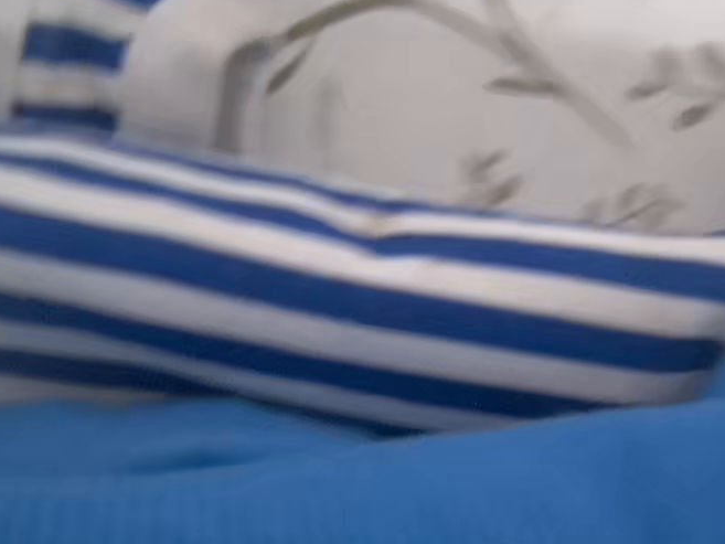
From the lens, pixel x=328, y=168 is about 12.5 centimeters away.
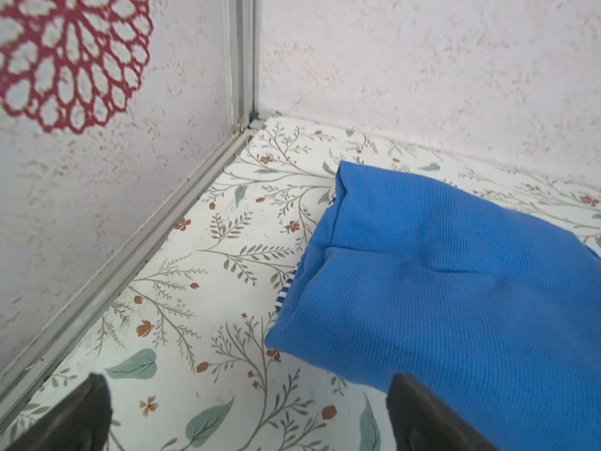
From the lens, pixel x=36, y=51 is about 17.5 centimeters away.
